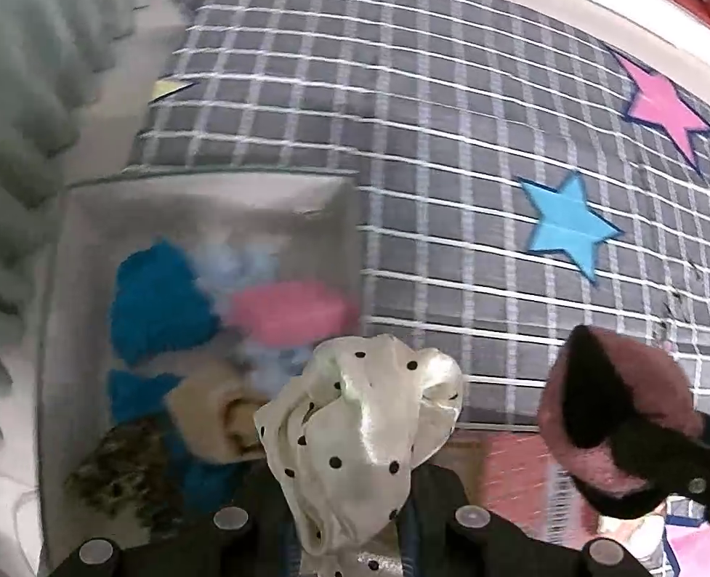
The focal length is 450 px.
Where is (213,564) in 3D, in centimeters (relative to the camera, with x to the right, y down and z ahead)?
(-2.4, 4.6, 6.2)

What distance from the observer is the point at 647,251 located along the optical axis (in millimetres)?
419

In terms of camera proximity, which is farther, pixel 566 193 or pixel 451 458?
pixel 566 193

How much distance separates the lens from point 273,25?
1.416 feet

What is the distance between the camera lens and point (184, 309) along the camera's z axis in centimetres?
29.0

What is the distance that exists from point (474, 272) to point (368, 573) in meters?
0.316

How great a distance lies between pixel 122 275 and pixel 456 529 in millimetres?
300

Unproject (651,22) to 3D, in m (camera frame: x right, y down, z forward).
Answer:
(1.247, -1.152, 1.330)

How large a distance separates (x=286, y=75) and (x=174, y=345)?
0.935ft

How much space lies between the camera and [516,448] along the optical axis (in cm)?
19.4

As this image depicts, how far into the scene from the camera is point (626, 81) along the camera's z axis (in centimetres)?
49.3

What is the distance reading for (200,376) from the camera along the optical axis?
278 millimetres

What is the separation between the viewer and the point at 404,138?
409 millimetres

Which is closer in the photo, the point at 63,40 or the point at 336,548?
the point at 336,548

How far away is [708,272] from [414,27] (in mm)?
465

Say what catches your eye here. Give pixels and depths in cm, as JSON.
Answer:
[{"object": "cream polka-dot scrunchie", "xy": [360, 408], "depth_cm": 8.4}]

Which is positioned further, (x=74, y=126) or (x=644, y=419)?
(x=74, y=126)

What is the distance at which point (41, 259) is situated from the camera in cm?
85.3
